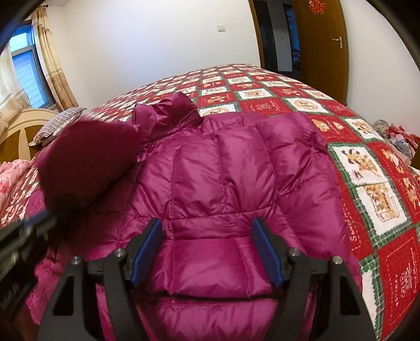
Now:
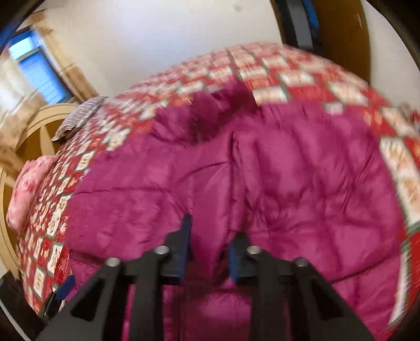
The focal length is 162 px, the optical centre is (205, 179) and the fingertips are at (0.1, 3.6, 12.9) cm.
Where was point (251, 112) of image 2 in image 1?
[193, 126]
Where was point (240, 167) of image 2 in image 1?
[156, 174]
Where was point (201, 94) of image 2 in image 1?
[143, 106]
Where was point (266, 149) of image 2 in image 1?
[185, 159]
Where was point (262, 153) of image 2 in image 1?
[180, 162]
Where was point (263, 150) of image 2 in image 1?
[182, 160]
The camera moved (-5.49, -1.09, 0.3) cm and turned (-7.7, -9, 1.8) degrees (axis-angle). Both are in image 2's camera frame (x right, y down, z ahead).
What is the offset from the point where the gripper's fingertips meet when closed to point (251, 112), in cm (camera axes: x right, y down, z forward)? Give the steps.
In image 1: (193, 126)
Lens distortion: too large to triangulate
Depth ≈ 20.8 cm
Right of the camera ≈ 6.5 cm
Down from the camera ≈ -9.4 cm
From the fingertips = (right, down, depth) - fingertips = (6.5, -9.4, 20.8) - (0.1, 3.6, 12.9) = (6.4, -13.0, 7.9) cm
Between the fingers? no
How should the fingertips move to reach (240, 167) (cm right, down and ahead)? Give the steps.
In image 1: (156, 174)
Lens distortion: small
With the camera's turn undone = (156, 174) rotated by (7.7, 9, -1.8) degrees = (182, 154)
Shift in x = 182 - 240 = -58 px
Pixels from centre = 182 - 205 = -23 px
Depth = (focal length × move right - pixels from centre × move ahead) / shift = (162 × (-5.49) - (-23) × 0.3) / (-58) = (-889.38 - (-6.9)) / (-58) = -882.48 / (-58) = 15.2 cm
Right of the camera = (x - centre x) × depth / focal length = (240 - 205) × 15.2 / 162 = 3.3 cm
Down from the camera = (y - centre y) × depth / focal length = (167 - 179) × 15.2 / 162 = -1.1 cm
From the fingertips = (right, down, depth) - fingertips = (3.3, -1.1, 15.2) - (0.1, 3.6, 12.9) = (3.2, -4.7, 2.3) cm
Between the fingers? no
